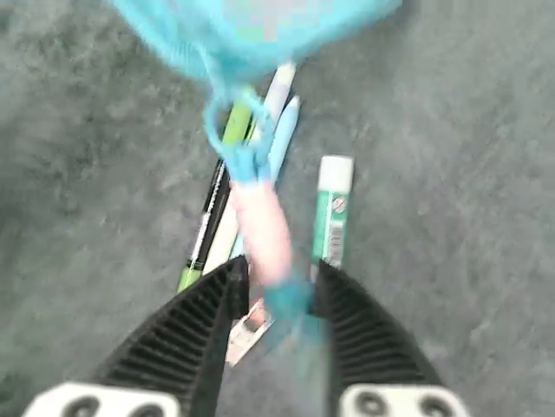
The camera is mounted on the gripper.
Query: How far apart, point to point, are the glue stick seen at [332, 212] and pixel [145, 109]?
Result: about 5.4 inches
Query: How far apart, point to point, are pixel [135, 151] and pixel [464, 85]?
Result: about 9.5 inches
Query: How far apart, point to point, are pixel [25, 402] and pixel [77, 79]?
Result: about 7.8 inches
